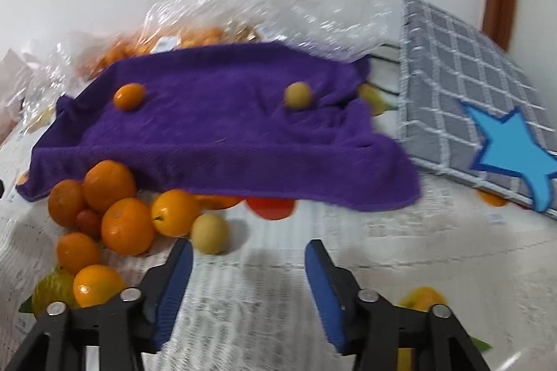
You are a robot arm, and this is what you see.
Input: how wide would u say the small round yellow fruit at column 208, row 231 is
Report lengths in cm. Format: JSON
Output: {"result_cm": 2.3}
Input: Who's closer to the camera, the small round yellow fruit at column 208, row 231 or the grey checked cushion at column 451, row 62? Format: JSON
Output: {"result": "small round yellow fruit"}
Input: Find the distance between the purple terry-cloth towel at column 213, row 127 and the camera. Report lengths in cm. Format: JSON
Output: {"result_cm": 24.4}
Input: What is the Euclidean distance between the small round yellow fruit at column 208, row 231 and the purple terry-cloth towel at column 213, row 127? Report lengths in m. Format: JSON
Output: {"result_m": 0.120}
